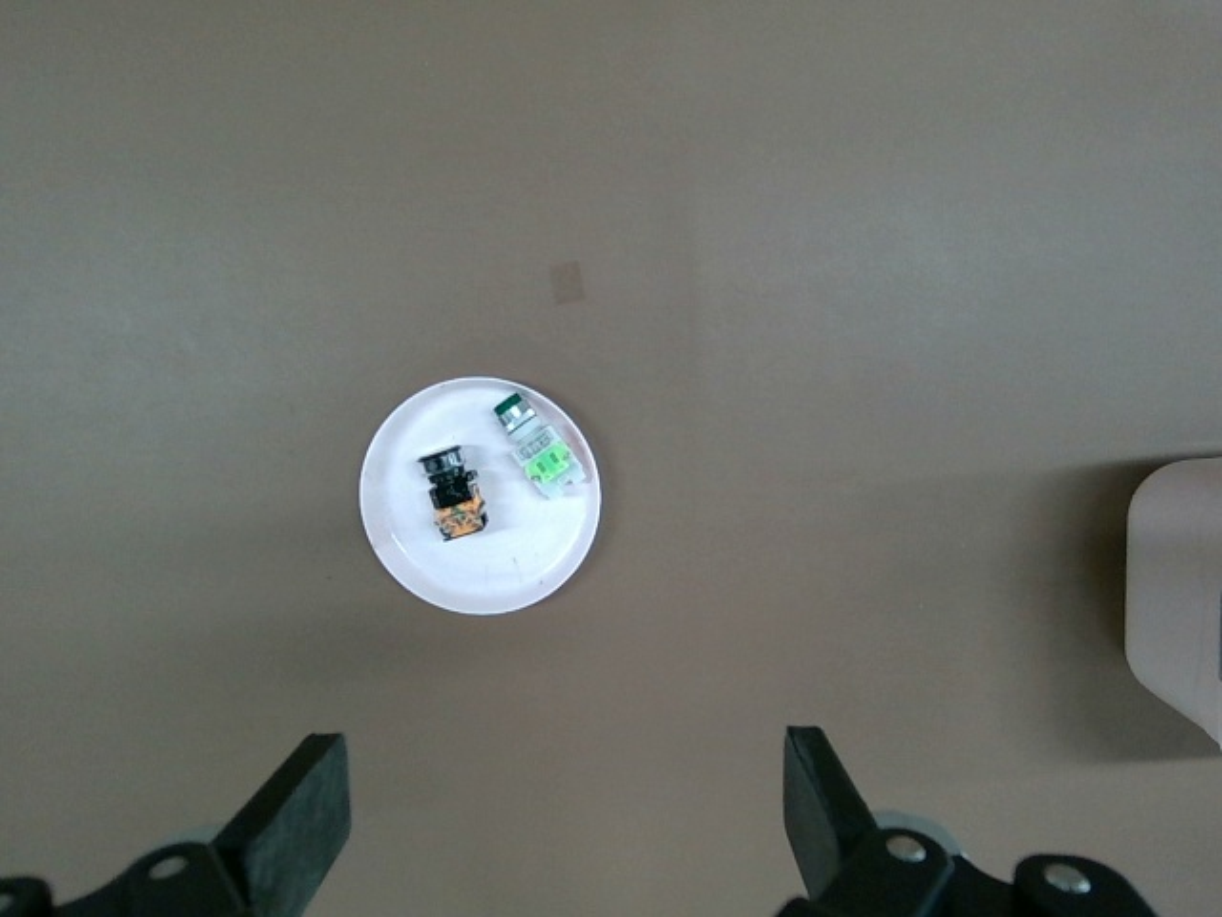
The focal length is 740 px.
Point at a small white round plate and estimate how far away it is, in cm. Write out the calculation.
Pixel: (493, 572)
Edge pixels: (395, 410), (564, 579)
Size in the image = sqrt((564 - 395)^2 + (579 - 410)^2) = 239 px
Actual size ≈ 18.4 cm
Distance from the camera = focal length * actual size / size in the image = 740 * 18.4 / 239 = 57.0 cm
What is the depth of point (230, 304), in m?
0.56
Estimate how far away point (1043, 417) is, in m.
0.59
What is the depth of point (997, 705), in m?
0.62
